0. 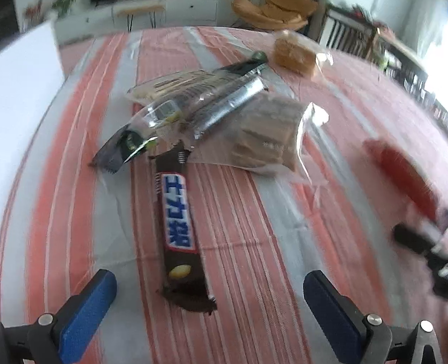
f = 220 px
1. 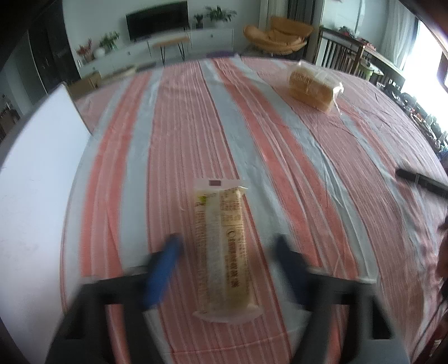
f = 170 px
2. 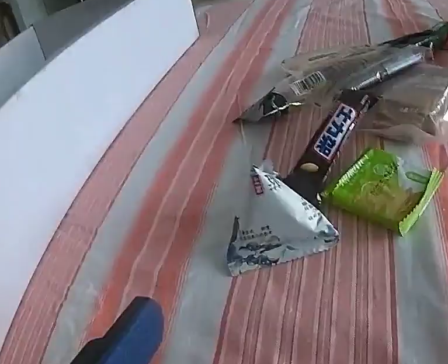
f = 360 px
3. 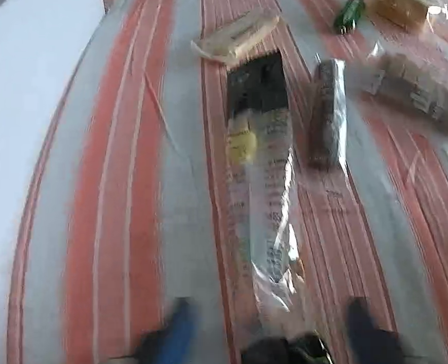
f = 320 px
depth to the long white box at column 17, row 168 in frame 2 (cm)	22.5
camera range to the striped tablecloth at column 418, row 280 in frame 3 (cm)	14.3
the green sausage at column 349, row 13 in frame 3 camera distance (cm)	27.8
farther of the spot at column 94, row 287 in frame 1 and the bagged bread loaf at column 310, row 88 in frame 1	bagged bread loaf at column 310, row 88 in frame 1
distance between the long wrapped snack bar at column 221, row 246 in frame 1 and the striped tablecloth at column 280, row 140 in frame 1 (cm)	13.4
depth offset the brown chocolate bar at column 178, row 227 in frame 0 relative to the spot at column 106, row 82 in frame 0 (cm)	-12.2
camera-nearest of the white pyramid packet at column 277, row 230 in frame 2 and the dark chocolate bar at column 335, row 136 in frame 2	white pyramid packet
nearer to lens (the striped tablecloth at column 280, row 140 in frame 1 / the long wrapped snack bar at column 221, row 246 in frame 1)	long wrapped snack bar
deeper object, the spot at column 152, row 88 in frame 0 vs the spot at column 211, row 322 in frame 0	spot at column 152, row 88 in frame 0
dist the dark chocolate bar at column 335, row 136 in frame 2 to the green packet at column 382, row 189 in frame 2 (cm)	4.4
